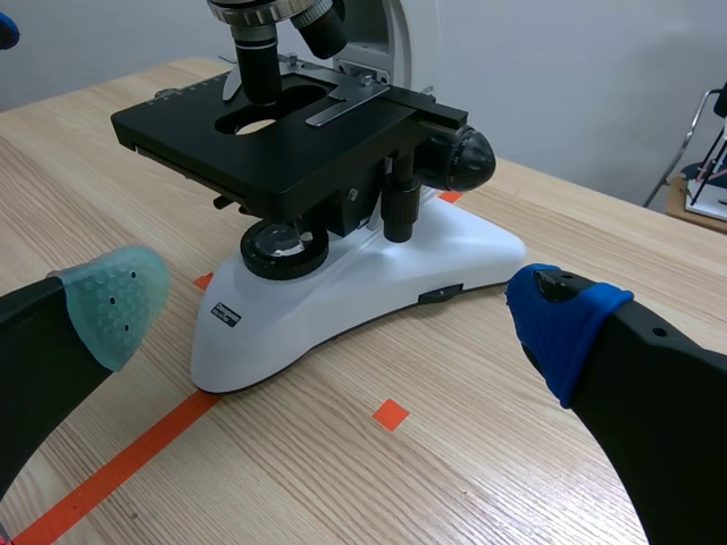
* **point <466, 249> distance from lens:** 38 cm.
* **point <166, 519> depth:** 27 cm.
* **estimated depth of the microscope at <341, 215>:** 33 cm.
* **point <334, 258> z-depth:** 34 cm.
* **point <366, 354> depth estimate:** 36 cm.
